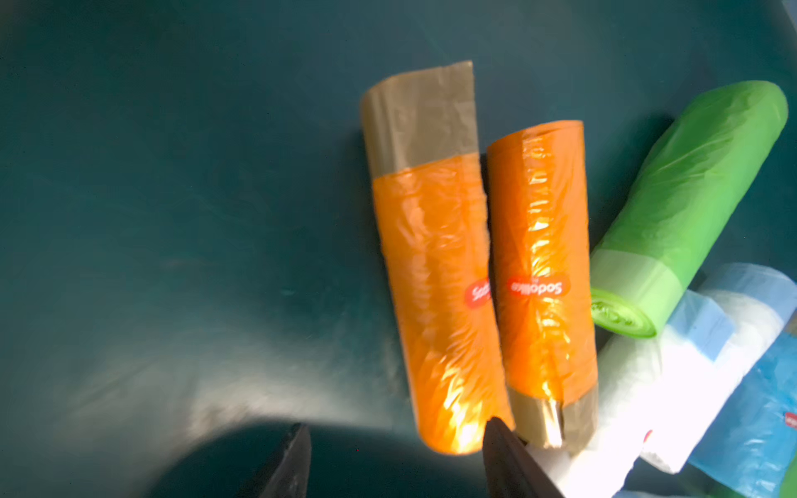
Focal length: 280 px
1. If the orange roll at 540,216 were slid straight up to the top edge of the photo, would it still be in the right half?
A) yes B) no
A)
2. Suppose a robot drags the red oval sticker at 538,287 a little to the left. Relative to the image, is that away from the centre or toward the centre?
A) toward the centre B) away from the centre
A)
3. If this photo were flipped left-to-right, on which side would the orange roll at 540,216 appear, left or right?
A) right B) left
B)
